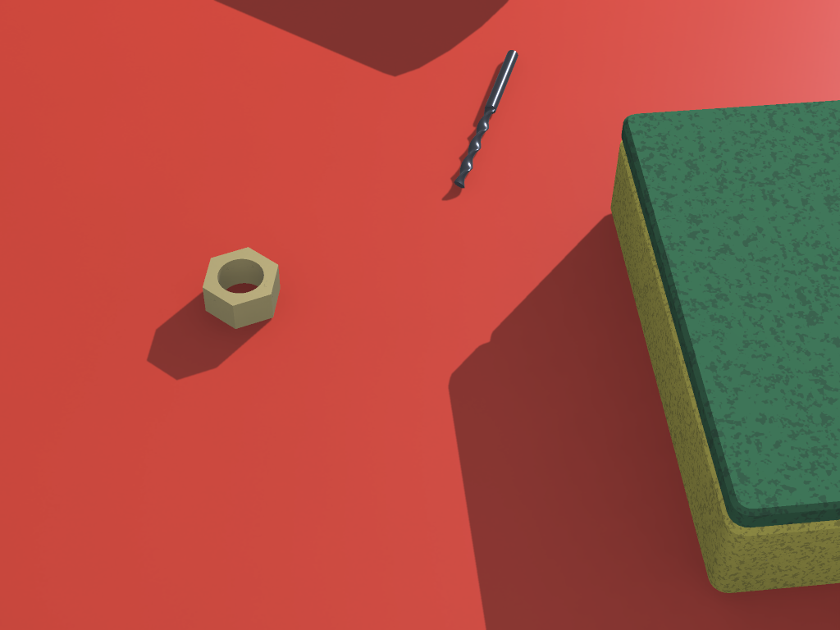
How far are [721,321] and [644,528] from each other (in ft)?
0.152

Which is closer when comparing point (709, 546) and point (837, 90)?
point (709, 546)

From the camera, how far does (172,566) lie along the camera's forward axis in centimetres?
32.9

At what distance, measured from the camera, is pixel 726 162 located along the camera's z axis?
36.5 cm

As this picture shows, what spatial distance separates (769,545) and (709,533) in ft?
0.047

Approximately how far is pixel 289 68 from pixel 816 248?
6.16 inches

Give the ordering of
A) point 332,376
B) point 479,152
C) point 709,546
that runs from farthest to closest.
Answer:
point 479,152 → point 332,376 → point 709,546

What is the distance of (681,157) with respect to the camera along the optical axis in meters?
0.366

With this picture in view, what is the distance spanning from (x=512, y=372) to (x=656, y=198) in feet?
0.167

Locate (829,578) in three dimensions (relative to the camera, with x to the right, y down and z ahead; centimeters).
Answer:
(8.3, 5.4, 32.5)

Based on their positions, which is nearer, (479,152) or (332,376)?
(332,376)

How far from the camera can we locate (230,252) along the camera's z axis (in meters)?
0.387

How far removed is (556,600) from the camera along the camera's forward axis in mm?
325

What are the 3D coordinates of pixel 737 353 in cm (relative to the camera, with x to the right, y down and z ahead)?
(6.5, 0.8, 32.8)

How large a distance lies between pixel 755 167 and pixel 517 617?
0.118m

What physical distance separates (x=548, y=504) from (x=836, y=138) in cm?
11.1

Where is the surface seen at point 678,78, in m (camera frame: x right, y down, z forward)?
(0.070, -0.064, 0.431)

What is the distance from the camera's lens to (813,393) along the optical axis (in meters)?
0.321

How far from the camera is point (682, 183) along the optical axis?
360mm

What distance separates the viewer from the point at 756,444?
31.3 cm

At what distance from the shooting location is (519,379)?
0.362 m

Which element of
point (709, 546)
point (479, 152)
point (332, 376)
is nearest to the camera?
point (709, 546)

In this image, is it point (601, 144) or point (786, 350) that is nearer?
point (786, 350)
